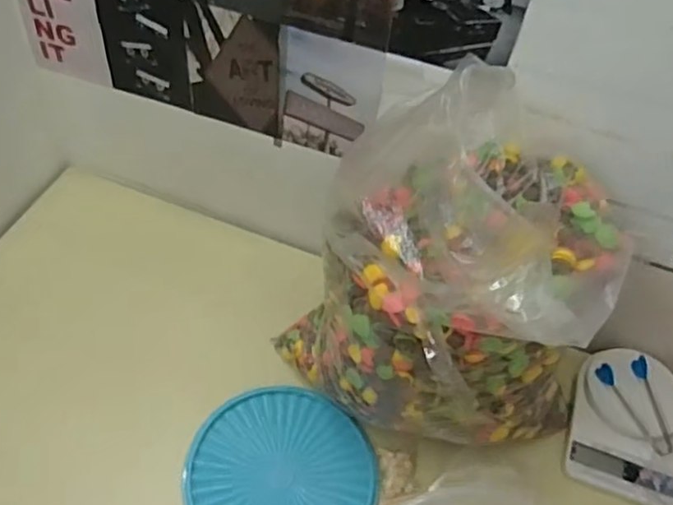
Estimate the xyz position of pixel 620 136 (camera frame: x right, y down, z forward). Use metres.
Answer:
(0.272, -0.112, 0.638)

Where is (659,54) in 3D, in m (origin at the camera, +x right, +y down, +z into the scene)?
(0.278, -0.171, 0.573)

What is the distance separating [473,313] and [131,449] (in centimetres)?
51.2

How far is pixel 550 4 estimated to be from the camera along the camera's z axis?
0.567 m

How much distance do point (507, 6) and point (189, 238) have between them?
53.3 cm

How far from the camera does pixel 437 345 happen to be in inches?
20.66

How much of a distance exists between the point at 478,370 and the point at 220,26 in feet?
1.480

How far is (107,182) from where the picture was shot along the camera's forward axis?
3.060 ft

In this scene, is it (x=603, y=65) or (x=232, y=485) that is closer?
(x=603, y=65)

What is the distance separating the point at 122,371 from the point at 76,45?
1.407 ft

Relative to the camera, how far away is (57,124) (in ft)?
3.071

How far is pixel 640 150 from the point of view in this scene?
64.0 cm

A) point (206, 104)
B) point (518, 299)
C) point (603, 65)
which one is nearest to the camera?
point (518, 299)

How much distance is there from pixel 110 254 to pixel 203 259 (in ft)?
0.431

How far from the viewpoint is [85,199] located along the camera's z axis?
921 mm

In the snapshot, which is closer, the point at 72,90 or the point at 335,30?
the point at 335,30

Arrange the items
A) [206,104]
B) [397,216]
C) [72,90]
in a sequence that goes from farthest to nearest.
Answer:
1. [72,90]
2. [206,104]
3. [397,216]

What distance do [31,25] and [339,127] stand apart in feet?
1.373

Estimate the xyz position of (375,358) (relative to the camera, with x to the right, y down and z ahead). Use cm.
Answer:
(3.5, 9.8, 60.4)

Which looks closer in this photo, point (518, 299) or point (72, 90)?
point (518, 299)

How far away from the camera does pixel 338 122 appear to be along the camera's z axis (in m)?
0.746

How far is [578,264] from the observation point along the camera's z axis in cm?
56.5

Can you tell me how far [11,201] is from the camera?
3.068 ft
